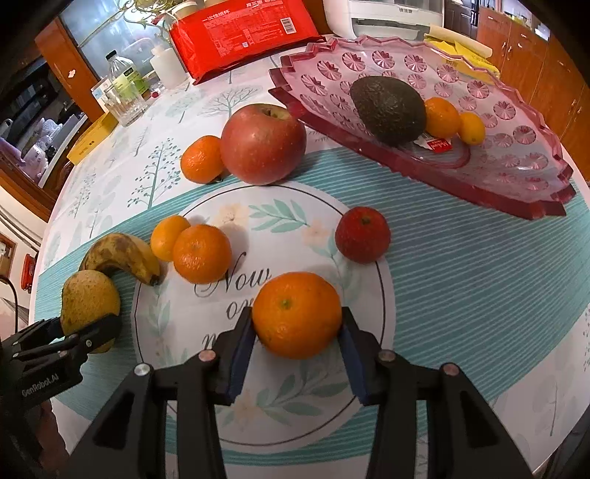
Which has fewer pixel columns between it and the image's right edge: the apple or the avocado?
the avocado

As a diptych made by cutting this image in two, which panel omits the avocado, left or right?
left

For someone standing behind the camera and facing the same way, is the small red fruit seen at <363, 240> to their left or right of the apple?
right

If you rotated this photo by 180 degrees, would the avocado be the higher of the two, compared with the large orange seen at <297, 314>?
no

